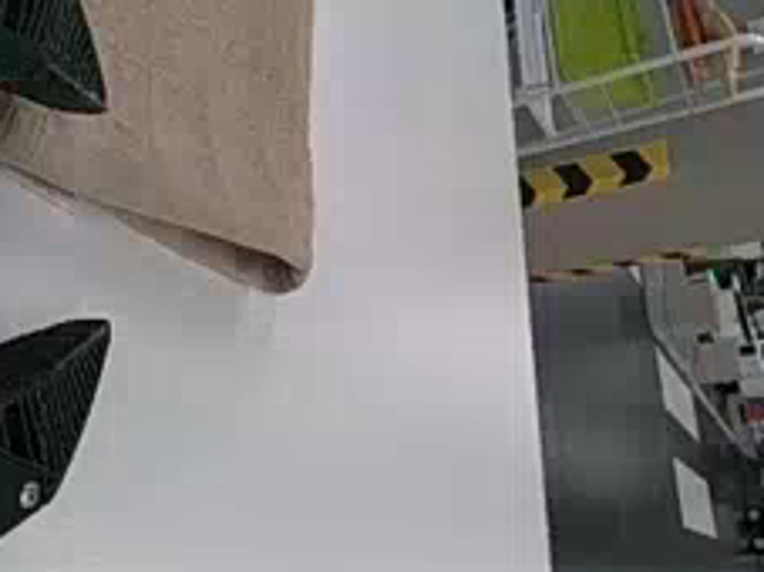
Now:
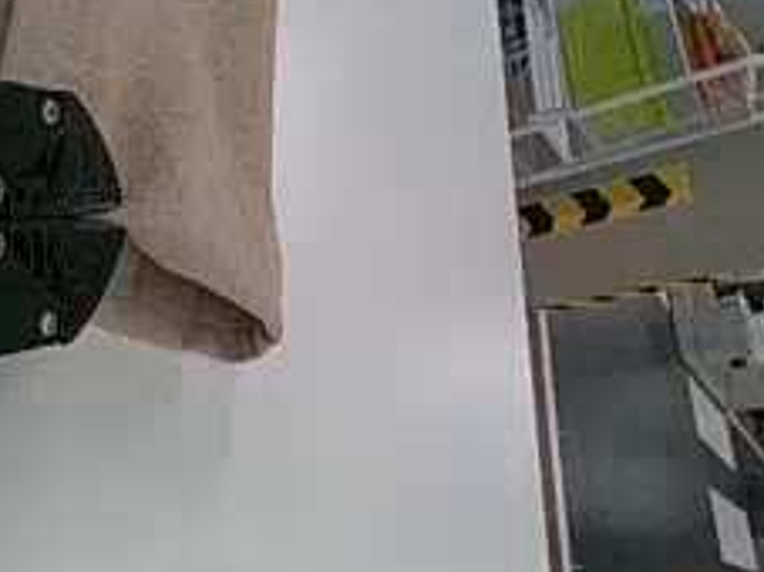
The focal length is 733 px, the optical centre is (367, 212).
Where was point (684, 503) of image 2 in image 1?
[650, 472]
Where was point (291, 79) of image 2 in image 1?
[321, 44]
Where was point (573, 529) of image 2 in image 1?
[549, 493]
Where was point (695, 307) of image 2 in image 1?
[665, 283]
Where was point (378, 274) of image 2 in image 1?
[398, 233]
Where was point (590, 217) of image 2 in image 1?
[572, 190]
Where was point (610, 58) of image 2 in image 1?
[598, 34]
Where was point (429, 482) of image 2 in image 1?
[442, 428]
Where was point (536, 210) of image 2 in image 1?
[519, 183]
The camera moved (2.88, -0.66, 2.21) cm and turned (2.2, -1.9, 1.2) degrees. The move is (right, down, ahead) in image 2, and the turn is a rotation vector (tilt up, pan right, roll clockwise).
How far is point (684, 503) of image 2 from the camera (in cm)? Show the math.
Same point in image 1: (650, 472)
Lens distortion: small
Without the rotation = (650, 472) rotated by (-2.2, 1.9, -1.2) degrees = (689, 502)
Parallax in x = 689 − 684 = 5 px, too small to triangulate
Depth by eye ≈ 495.1 cm
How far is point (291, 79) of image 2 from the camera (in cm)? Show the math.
Same point in image 1: (321, 44)
Lens distortion: small
Without the rotation = (321, 44) rotated by (-2.2, 1.9, -1.2) degrees = (342, 74)
Parallax in x = 342 − 291 = 51 px
Pixels from centre = 342 − 367 = -25 px
Depth = (focal length × move right − pixels from centre × move ahead) / parallax = (733 × 2.88 − (-25) × 2.21) / 51 = (2111.04 − (-55.25)) / 51 = 2166.29 / 51 = 42.5 cm
